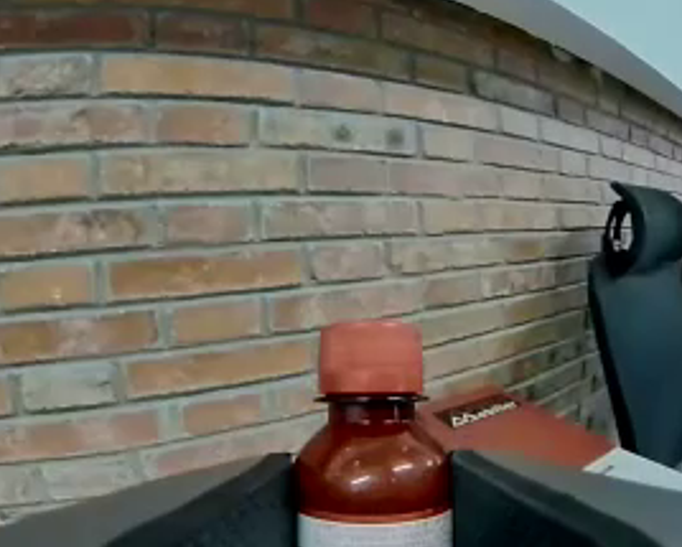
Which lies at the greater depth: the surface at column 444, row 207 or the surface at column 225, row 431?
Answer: The surface at column 444, row 207.
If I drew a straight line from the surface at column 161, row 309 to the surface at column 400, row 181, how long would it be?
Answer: 353 mm.
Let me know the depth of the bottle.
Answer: 79 mm.
